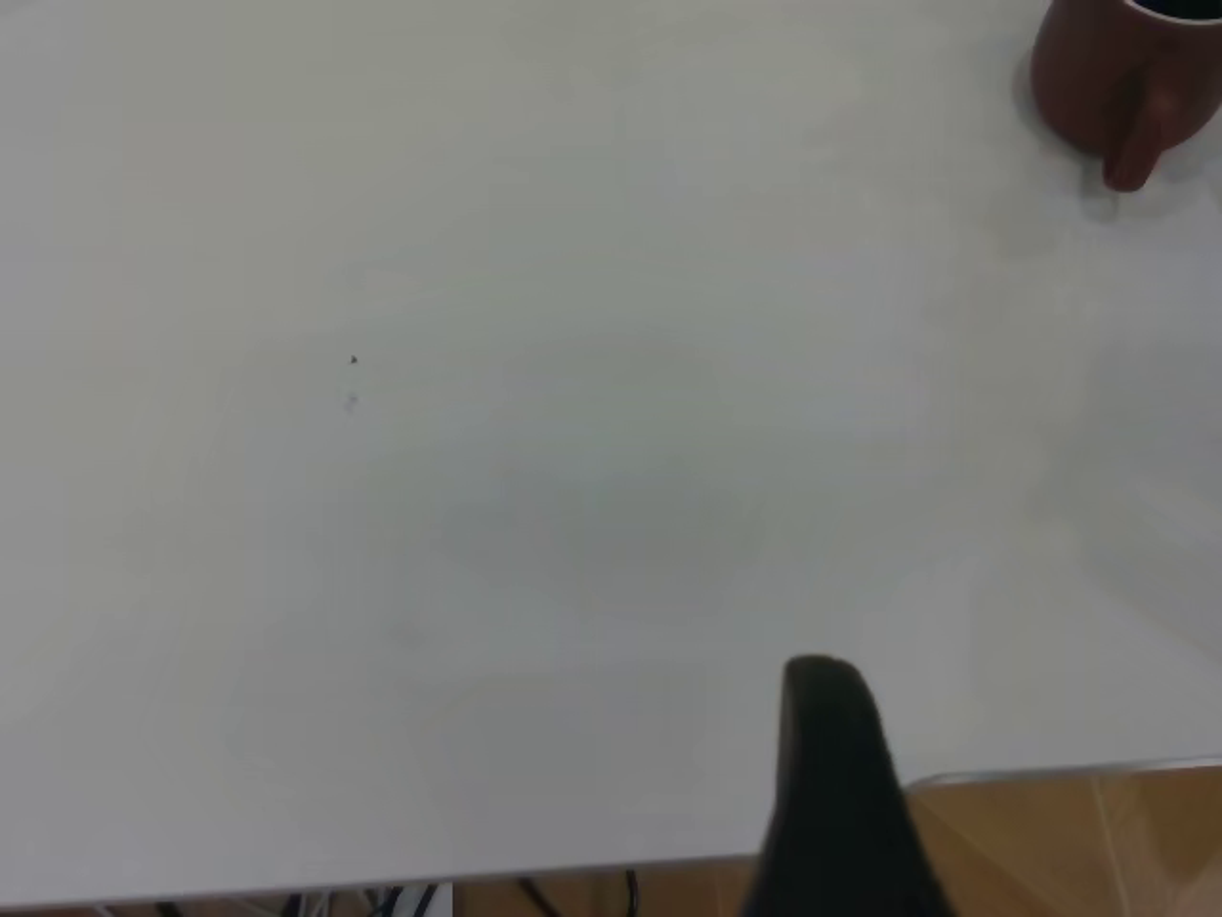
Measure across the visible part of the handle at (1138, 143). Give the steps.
Actual size: about 5.2 cm
Endpoints: (1117, 189), (1164, 91)
Apparent size = sqrt((1164 - 1117)^2 + (189 - 91)^2) = 109 px
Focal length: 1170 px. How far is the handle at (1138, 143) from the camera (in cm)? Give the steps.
Depth = focal length * actual size / apparent size = 1170 * 5.2 / 109 = 55.8 cm
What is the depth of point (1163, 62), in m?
0.525
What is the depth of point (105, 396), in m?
0.559
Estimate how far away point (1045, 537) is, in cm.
50.9
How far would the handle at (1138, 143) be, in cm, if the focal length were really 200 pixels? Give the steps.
Depth = focal length * actual size / apparent size = 200 * 5.2 / 109 = 9.5 cm
